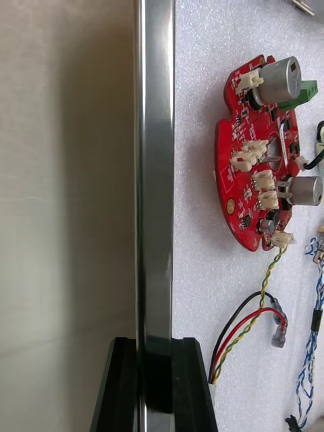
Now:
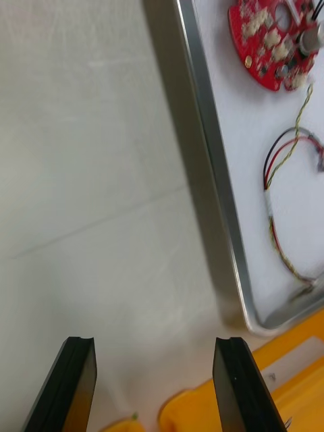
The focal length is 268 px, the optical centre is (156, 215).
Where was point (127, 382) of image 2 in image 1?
out of view
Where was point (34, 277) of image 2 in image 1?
out of view
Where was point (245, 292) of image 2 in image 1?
out of view
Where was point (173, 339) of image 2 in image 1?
out of view
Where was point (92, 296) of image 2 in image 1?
out of view
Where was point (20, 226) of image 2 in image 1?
out of view
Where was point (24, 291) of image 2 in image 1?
out of view
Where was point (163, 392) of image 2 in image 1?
out of view
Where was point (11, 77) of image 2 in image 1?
out of view
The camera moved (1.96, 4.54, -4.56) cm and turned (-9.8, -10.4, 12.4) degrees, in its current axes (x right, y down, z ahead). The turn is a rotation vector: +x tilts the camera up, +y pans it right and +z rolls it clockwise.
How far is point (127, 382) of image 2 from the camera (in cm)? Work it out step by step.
Same point in image 1: out of view, so can't triangulate
Depth by eye ≈ 22.9 cm
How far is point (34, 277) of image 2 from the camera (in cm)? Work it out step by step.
Same point in image 1: out of view, so can't triangulate
Depth by eye ≈ 17.8 cm
